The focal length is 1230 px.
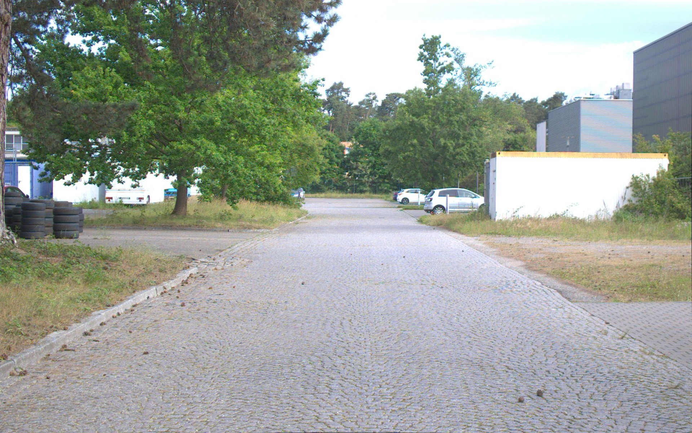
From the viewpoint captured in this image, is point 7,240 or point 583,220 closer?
point 7,240

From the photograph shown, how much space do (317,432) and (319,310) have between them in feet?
25.0

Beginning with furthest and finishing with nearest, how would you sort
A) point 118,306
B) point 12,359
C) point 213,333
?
1. point 118,306
2. point 213,333
3. point 12,359

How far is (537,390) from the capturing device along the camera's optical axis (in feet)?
31.3

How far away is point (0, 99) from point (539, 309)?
8.84m

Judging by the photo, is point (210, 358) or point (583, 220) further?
point (583, 220)

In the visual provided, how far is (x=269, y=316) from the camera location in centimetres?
1489

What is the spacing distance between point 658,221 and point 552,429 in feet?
117

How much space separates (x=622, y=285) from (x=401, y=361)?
33.4ft

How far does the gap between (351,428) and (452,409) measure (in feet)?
3.29

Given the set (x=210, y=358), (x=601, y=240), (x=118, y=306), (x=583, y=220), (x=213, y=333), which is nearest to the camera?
(x=210, y=358)

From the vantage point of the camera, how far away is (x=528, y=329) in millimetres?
13727

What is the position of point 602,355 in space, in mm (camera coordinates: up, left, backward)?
(-1348, -2453, -11724)

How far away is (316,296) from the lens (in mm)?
17508

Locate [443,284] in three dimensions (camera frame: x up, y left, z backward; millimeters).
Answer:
(-1163, -1619, -20082)

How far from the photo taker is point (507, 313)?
15.5 metres

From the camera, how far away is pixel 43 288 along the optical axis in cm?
1486

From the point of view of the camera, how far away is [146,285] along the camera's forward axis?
17645 millimetres

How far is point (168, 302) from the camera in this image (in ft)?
55.3

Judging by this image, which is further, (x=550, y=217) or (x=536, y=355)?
(x=550, y=217)

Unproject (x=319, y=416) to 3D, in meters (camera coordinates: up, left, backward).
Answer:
(-1.38, 0.17, -8.42)

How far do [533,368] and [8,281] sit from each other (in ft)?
27.8

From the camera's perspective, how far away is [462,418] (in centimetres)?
843
